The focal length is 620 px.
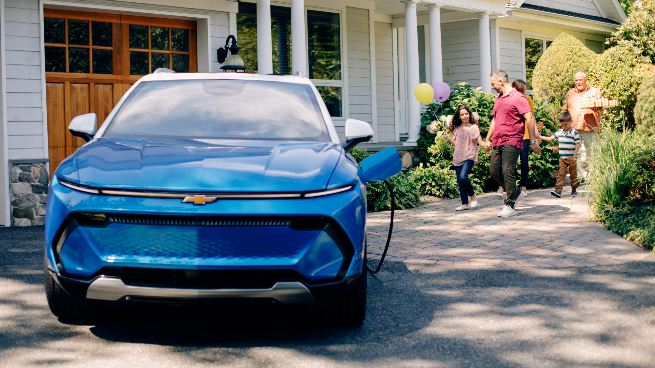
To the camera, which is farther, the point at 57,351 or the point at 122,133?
the point at 122,133

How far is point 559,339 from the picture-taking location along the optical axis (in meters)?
3.66

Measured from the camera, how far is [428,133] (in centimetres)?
1239

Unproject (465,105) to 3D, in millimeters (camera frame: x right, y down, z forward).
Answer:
(2381, -1357, 10734)

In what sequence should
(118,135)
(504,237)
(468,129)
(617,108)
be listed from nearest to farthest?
(118,135), (504,237), (468,129), (617,108)

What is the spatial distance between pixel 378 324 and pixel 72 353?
1.80 m

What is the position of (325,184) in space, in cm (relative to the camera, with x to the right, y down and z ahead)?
(-1, 0, 333)

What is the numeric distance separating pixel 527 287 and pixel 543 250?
157cm

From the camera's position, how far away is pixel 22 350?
344 centimetres

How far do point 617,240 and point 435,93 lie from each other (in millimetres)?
5652

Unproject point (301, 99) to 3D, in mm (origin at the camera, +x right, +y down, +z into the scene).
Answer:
(-191, -619, 4543)

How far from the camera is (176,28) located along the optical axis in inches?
410

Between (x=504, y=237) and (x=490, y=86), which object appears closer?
(x=504, y=237)

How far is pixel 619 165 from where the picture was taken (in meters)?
7.79

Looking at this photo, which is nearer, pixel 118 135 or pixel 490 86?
pixel 118 135

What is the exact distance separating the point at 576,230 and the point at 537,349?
14.3 ft

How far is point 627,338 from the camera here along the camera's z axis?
3645mm

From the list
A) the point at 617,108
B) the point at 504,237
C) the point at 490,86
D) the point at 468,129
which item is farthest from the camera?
the point at 490,86

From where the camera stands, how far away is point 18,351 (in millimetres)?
3422

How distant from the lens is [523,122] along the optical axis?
8.30 metres

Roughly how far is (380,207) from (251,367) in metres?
6.65

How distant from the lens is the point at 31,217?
8461mm

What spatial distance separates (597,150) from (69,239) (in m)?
7.24
